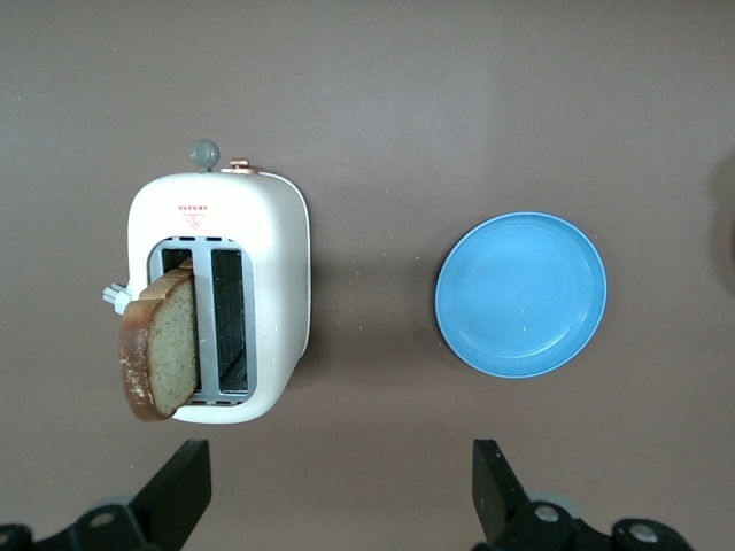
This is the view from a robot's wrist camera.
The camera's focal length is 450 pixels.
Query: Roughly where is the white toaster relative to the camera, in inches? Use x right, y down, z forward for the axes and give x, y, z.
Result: (-3.1, -0.1, 14.9)
